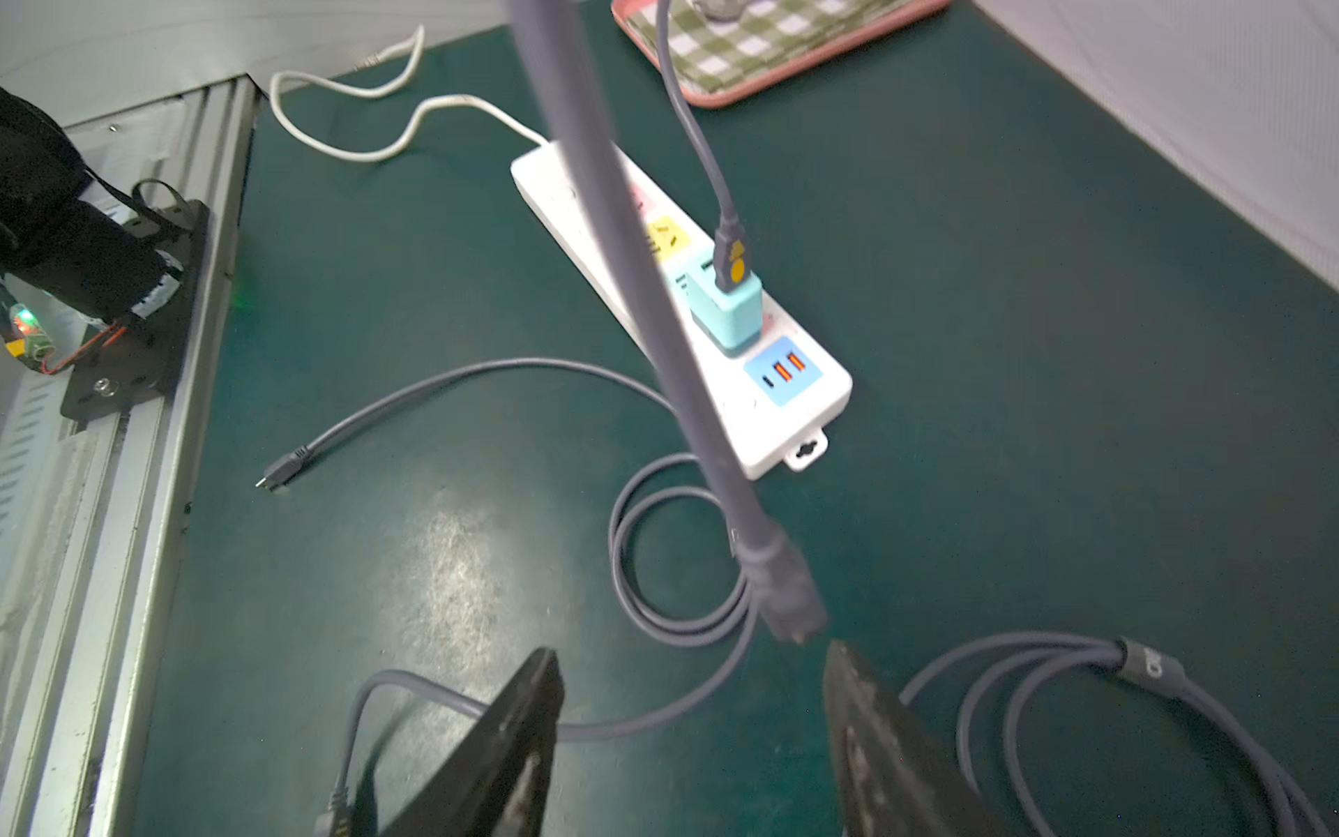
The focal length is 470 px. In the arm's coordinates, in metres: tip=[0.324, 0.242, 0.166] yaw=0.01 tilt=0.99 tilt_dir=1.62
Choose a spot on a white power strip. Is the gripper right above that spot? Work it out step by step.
White power strip: at (783, 388)
Where the gripper would land: (705, 690)
Error right in the image: about 0.046 m
Error up in the image: about 0.141 m
Image right, in the arm's axes = (cos(yaw), sin(yaw)) = (cos(0.01), sin(0.01)) = (1.000, 0.010)
Image up, in the arm's axes = (-sin(yaw), cos(yaw)) = (-0.010, 1.000)
Move = error right * image right + error up * image up = 0.046 * (1.000, 0.010) + 0.141 * (-0.010, 1.000) = (0.045, 0.141) m
Goal = tip + move = (0.324, 0.242) + (0.045, 0.141) = (0.369, 0.383) m
Length of the move = sqrt(0.045^2 + 0.141^2) = 0.148 m
Lined up (within 0.02 m)? 0.148 >= 0.02, so no
